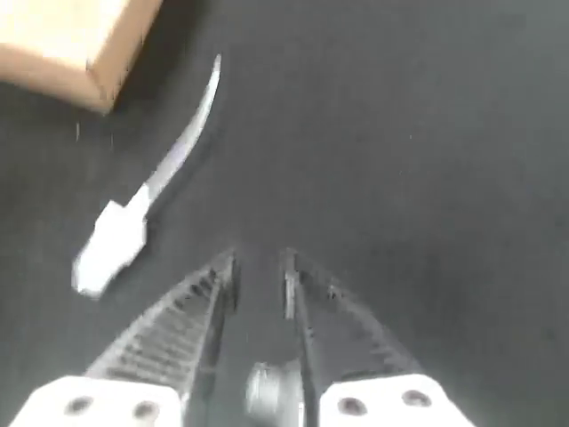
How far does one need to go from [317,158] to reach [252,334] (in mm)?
115

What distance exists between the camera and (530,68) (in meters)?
0.297

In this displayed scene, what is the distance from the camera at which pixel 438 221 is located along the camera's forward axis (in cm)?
26.5

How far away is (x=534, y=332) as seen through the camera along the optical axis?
0.858 feet

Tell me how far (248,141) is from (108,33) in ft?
0.311

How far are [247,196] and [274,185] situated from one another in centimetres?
1.8

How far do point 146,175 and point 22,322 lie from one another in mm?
102

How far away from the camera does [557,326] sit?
265 mm

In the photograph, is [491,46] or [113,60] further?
[491,46]

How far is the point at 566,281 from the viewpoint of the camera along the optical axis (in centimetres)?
27.1

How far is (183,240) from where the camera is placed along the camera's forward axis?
237mm

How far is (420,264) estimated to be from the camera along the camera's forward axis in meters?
0.258

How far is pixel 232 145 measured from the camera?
25.2 cm

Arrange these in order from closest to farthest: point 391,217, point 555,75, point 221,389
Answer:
point 221,389
point 391,217
point 555,75

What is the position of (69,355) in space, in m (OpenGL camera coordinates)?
(-0.113, -0.078, -0.218)

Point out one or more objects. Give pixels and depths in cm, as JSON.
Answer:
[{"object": "box", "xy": [71, 44], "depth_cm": 20.1}]

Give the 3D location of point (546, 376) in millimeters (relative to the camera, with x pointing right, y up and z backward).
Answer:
(171, -107, -258)

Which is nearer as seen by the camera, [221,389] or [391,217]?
[221,389]
